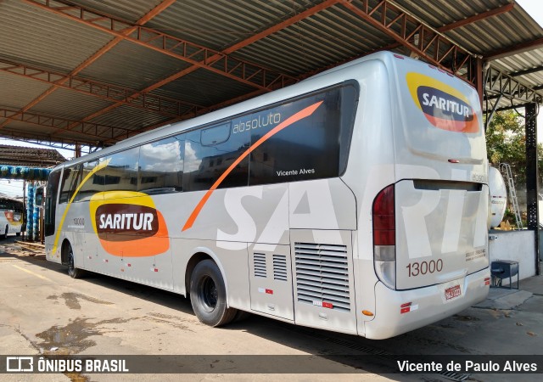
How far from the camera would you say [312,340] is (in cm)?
584

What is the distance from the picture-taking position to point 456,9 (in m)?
8.88

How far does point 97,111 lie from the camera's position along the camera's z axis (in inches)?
691

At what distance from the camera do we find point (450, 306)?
4758 millimetres

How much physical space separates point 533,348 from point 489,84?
9333 mm

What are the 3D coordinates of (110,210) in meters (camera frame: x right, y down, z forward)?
(-3.64, 0.43, 9.26)

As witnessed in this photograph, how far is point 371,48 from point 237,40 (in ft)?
11.8

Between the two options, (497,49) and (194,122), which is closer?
(194,122)

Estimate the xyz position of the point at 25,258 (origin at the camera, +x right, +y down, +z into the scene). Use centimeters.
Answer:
(-1002, 274, 1661)

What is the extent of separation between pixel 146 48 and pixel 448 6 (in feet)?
24.7

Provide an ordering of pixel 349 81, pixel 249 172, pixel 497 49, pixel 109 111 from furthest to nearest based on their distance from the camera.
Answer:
1. pixel 109 111
2. pixel 497 49
3. pixel 249 172
4. pixel 349 81

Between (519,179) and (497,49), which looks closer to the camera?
(497,49)

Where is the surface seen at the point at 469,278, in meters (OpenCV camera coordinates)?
(2.51, 1.10, 5.17)

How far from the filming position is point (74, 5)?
8.98 metres

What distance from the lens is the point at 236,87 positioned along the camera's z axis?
565 inches

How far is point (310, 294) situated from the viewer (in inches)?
189

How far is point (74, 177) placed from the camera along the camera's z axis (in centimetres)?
1145

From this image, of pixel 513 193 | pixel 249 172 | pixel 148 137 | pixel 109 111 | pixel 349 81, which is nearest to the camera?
pixel 349 81

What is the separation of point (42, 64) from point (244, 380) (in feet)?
39.4

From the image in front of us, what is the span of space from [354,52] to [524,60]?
488 centimetres

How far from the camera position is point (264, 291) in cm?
546

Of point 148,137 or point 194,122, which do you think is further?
point 148,137

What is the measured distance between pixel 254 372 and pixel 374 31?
8559mm
